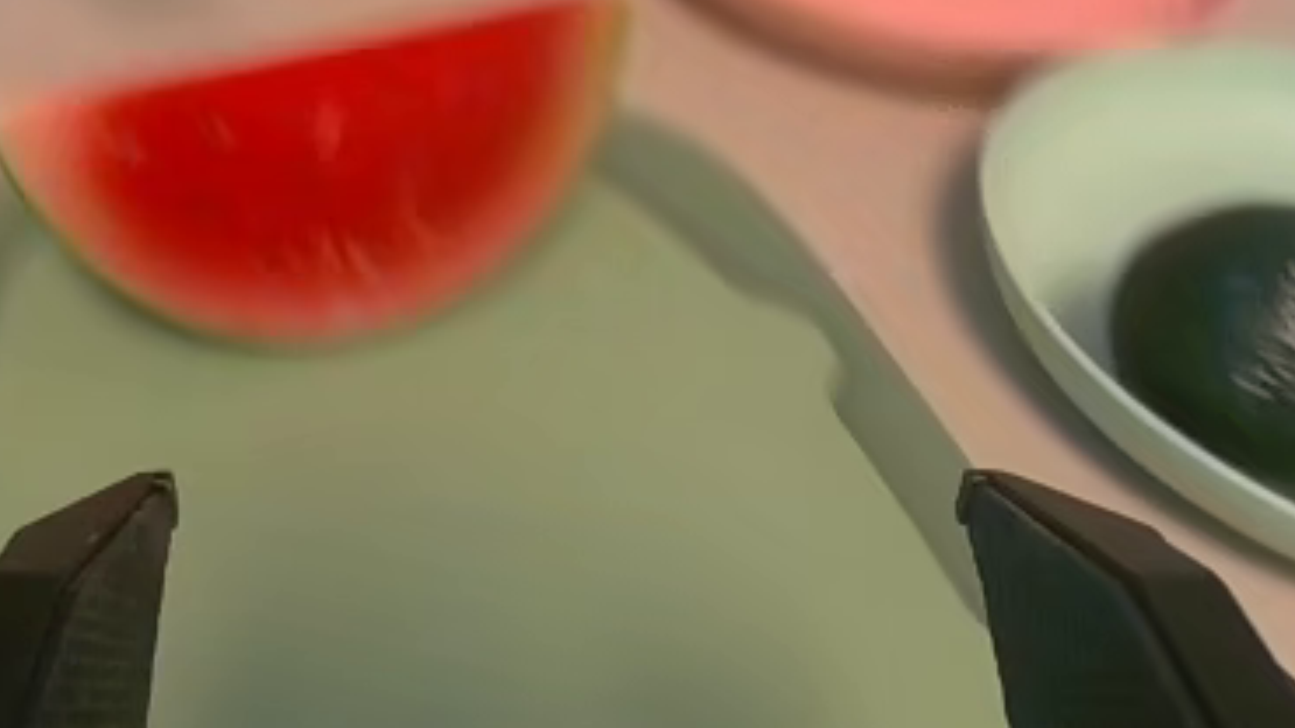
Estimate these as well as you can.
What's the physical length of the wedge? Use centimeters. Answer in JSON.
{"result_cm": 11}

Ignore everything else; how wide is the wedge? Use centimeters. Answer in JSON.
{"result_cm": 6}

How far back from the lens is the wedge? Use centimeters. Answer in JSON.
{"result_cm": 28}

